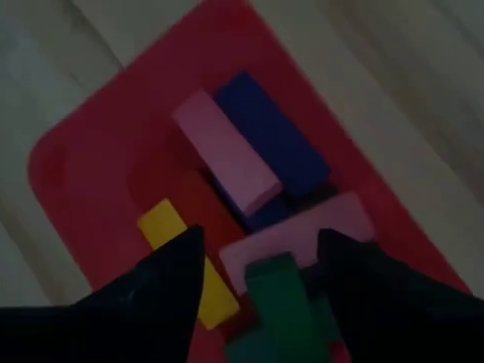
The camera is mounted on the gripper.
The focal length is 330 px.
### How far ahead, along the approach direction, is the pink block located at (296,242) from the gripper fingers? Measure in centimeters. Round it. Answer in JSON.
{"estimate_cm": 4}

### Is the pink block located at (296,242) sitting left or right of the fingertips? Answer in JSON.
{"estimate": "right"}

